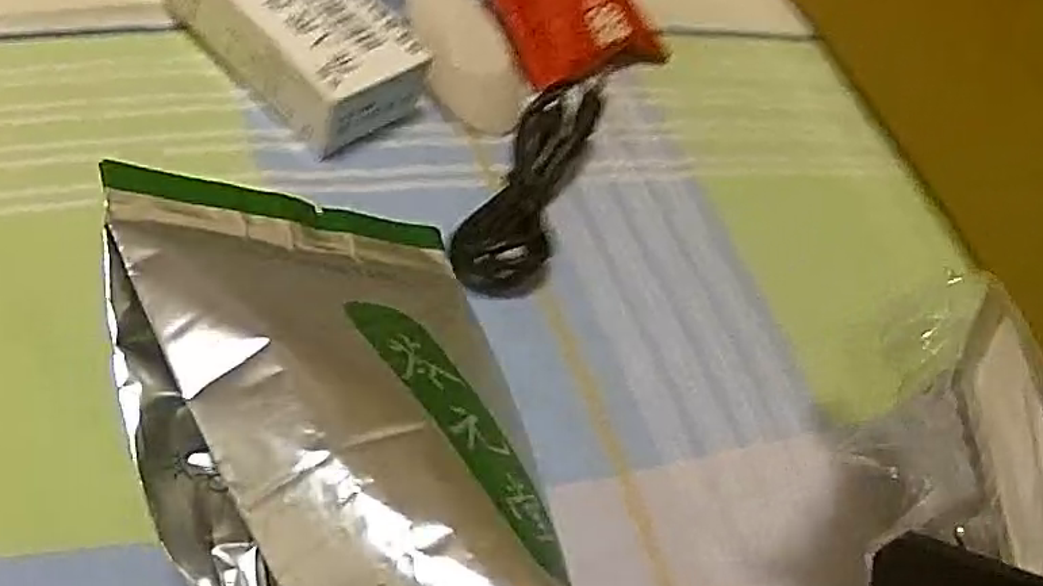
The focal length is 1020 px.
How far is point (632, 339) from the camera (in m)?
0.273
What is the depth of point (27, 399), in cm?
22.0
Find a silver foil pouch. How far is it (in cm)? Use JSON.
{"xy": [329, 449], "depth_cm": 13.5}
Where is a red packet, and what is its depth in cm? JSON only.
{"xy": [570, 27], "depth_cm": 31.9}
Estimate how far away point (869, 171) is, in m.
0.346
